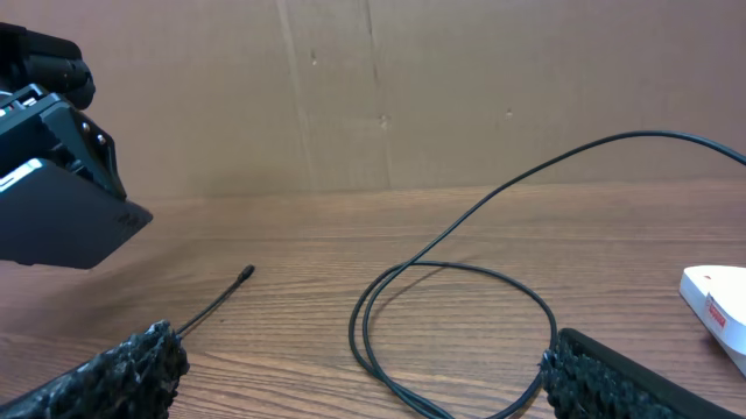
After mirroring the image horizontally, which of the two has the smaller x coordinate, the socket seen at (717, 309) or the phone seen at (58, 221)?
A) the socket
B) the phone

A

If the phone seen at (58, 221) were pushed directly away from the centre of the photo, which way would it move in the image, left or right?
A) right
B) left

B

